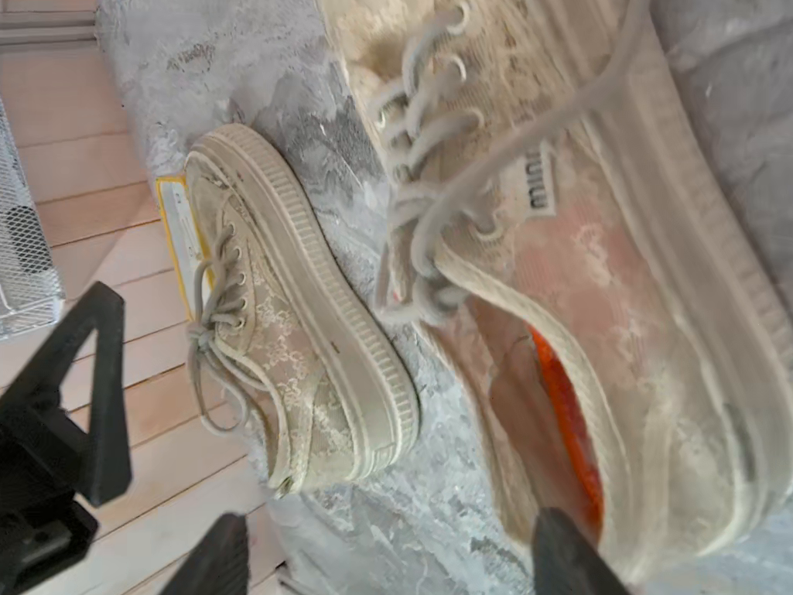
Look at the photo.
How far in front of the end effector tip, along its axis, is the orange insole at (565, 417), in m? 0.068 m
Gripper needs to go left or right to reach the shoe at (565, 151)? Right
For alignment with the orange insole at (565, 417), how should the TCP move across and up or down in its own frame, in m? Right: 0.056 m and down: 0.036 m
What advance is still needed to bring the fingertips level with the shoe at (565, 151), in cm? 7.8 cm
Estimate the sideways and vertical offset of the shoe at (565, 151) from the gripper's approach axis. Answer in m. Right: 0.047 m and up: 0.046 m
